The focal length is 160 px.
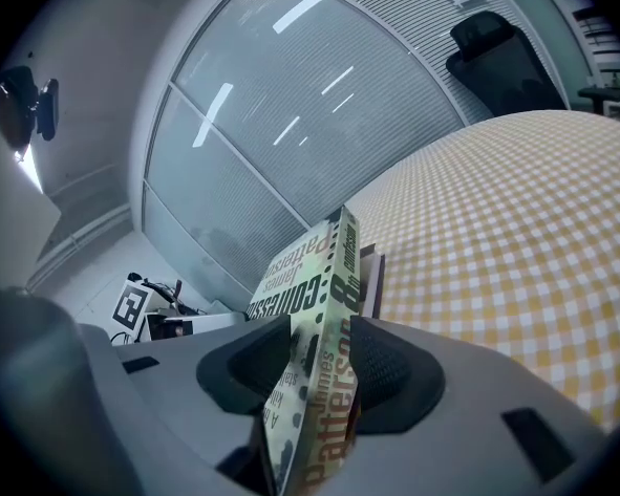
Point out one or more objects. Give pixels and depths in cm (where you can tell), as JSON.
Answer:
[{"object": "green paperback", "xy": [313, 285]}, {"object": "brown book", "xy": [372, 277], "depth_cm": 20.2}]

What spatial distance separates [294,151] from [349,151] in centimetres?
30.7

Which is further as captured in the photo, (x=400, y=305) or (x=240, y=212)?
(x=240, y=212)

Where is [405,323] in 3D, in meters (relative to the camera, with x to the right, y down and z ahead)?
(0.098, 0.080, 0.141)

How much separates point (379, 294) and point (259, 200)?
1.008 metres

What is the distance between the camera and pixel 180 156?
97.4cm

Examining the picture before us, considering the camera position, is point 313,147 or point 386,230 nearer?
point 386,230

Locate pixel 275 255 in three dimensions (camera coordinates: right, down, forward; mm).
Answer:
(-278, 60, 1264)

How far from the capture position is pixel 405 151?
0.641 metres

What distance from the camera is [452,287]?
123mm

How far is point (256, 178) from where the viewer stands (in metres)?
0.940

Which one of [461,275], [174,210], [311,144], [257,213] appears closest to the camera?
[461,275]

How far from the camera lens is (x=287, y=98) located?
2.086 feet

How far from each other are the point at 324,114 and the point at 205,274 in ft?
6.636

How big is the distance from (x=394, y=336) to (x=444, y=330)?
89 millimetres

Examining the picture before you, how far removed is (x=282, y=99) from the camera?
2.112 feet

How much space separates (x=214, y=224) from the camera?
1.263 metres

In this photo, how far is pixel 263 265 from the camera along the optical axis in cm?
137.2
